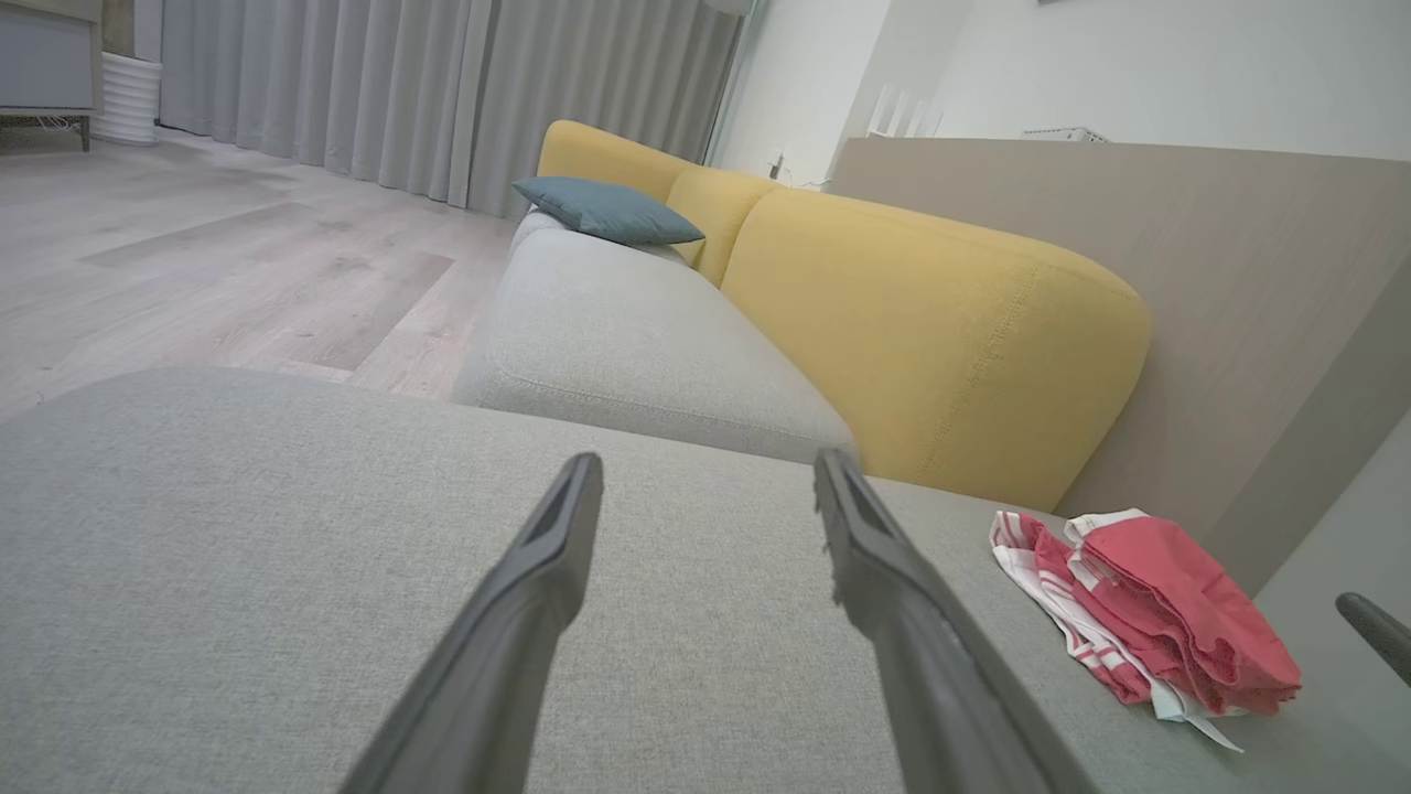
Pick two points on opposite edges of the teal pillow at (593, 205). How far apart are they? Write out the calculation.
Actual size: about 66.2 cm
Edge pixels: (513, 183), (703, 237)
Apparent size = sqrt((703 - 513)^2 + (237 - 183)^2) = 198 px
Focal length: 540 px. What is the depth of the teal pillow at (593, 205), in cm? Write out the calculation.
Distance from the camera = focal length * actual size / apparent size = 540 * 66.2 / 198 = 180.5 cm
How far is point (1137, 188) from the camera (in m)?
0.84
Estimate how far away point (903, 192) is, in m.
1.45
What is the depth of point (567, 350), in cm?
68.7
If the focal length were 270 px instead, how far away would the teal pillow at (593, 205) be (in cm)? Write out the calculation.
Distance from the camera = focal length * actual size / apparent size = 270 * 66.2 / 198 = 90.3 cm
